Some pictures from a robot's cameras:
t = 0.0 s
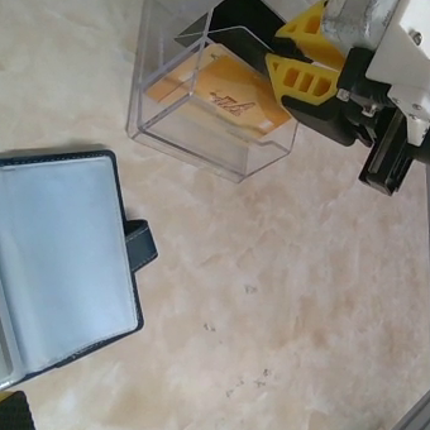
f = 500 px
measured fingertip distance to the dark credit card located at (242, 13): 25 cm
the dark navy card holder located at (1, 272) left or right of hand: Left
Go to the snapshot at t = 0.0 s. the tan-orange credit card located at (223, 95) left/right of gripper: Left
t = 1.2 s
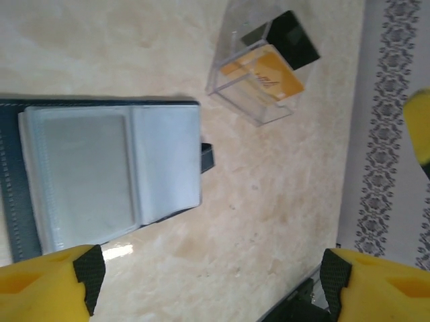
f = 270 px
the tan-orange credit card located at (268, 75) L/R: Right
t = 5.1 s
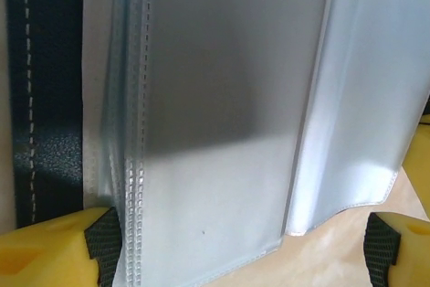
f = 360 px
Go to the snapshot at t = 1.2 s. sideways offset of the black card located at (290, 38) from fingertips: Right 8 cm
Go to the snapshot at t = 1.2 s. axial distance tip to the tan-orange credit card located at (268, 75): 22 cm
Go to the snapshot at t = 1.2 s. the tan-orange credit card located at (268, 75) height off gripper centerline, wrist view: Up 3 cm
